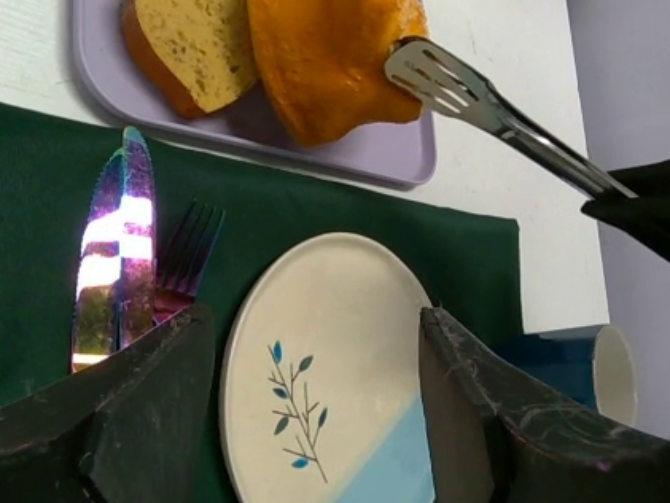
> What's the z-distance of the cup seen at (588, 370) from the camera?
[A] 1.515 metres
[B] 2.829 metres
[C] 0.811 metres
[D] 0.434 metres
D
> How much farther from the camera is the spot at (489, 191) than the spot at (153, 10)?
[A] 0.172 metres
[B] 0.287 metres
B
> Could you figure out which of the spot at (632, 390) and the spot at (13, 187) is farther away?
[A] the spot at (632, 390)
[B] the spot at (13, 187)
A
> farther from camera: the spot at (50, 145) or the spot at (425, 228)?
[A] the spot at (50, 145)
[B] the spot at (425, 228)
B
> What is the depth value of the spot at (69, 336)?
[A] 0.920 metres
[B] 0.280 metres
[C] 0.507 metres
B
